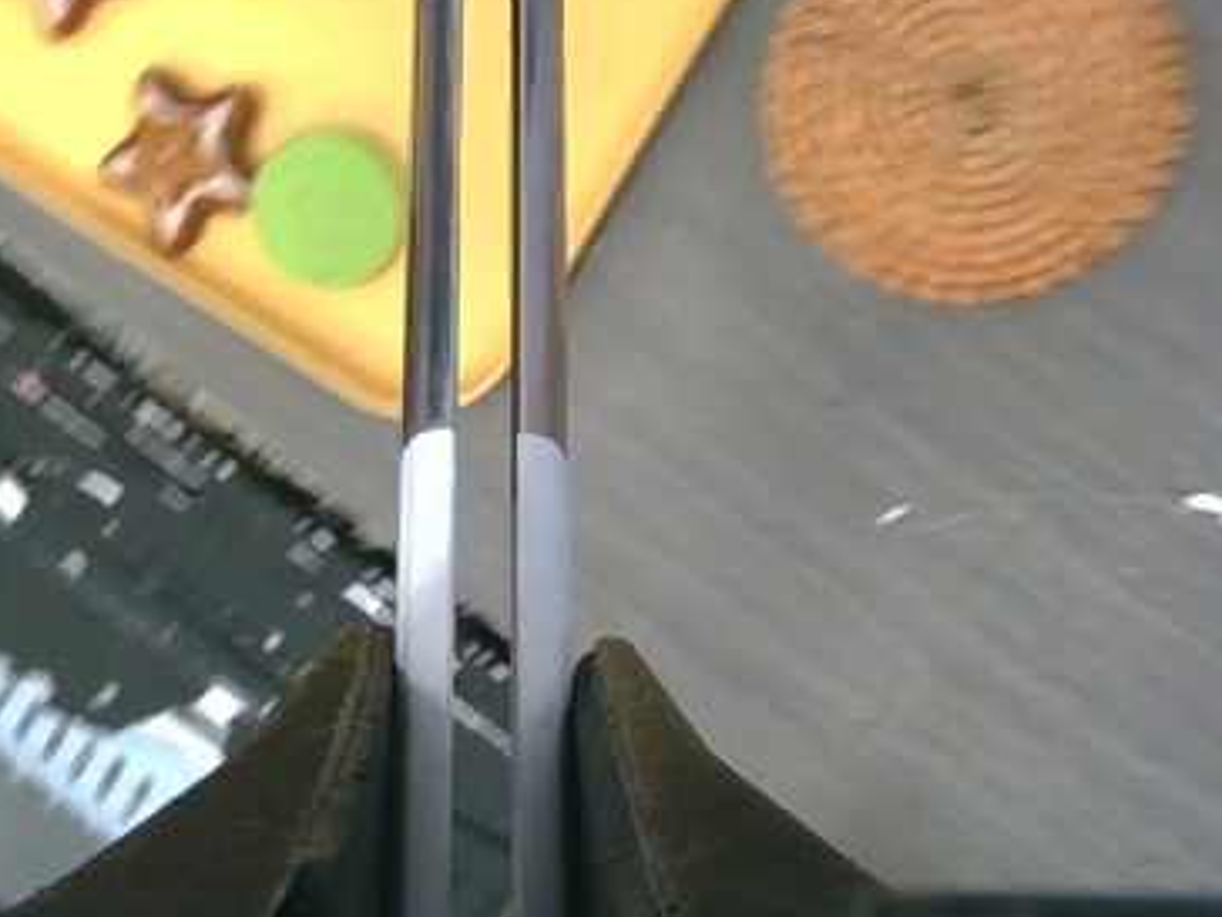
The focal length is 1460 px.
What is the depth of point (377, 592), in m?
0.441
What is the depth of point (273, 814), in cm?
9.3
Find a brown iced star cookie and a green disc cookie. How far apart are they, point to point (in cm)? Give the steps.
Brown iced star cookie: pixel (176, 159), depth ≈ 41.4 cm
Green disc cookie: pixel (323, 189), depth ≈ 40.9 cm
Difference in the image plane ≈ 4.4 cm
Depth difference = 41.4 - 40.9 = 0.5 cm
Straight-line distance = √(difference in the image plane² + depth difference²) = √(4.4² + 0.5²) = 4.4 cm
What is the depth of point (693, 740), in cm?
10.8
